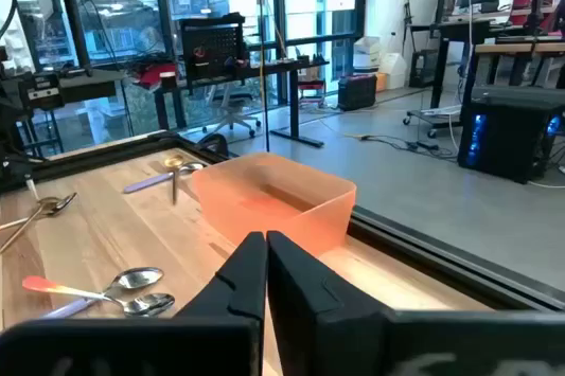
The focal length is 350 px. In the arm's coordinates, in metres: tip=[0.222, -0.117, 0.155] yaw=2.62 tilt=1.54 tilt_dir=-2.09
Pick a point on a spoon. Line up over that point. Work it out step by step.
Spoon: pixel (146, 306)
Where the gripper would land: below the picture
Gap right in the picture ≈ -0.110 m
Gap up in the picture ≈ 0.169 m
Picture right, in the arm's axes = (cos(yaw), sin(yaw)) = (cos(2.62), sin(2.62)) = (-0.867, 0.498)
Picture up, in the arm's axes = (-sin(yaw), cos(yaw)) = (-0.498, -0.867)
Move = gap right × picture right + gap up × picture up = -0.110 × (-0.867, 0.498) + 0.169 × (-0.498, -0.867) = (0.011, -0.201) m
Target = tip + move = (0.222, -0.117) + (0.011, -0.201) = (0.233, -0.318) m
Length of the move = √(0.011² + (-0.201)²) = 0.201 m
Lined up already (within 0.02 m)? 0.201 ≥ 0.02, so no
